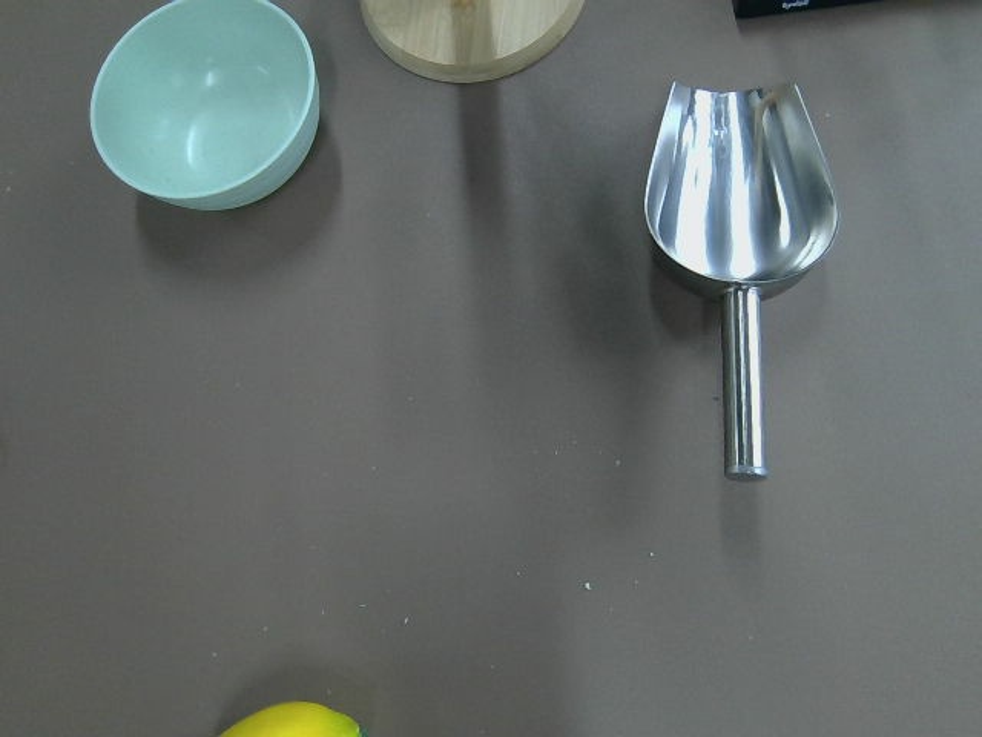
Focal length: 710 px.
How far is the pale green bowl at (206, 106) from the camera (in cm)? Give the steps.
Physical size ≈ 13.6 cm
Edges: (91, 105), (318, 105)
Size in the image = 318 - 91 = 227 px
Depth = focal length * physical size / size in the image = 710 * 13.6 / 227 = 42.5 cm
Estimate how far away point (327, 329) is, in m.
0.419
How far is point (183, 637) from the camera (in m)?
0.385
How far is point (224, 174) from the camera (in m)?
0.446
